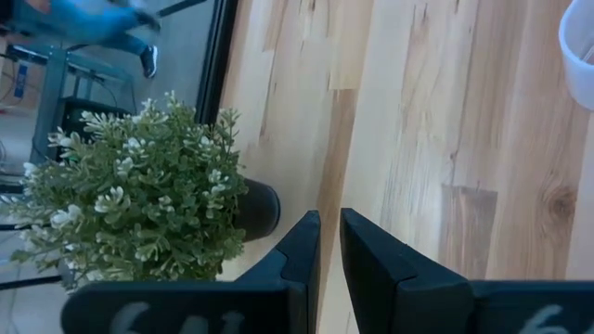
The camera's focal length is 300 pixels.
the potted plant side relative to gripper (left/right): Left
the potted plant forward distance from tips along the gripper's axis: 77 mm
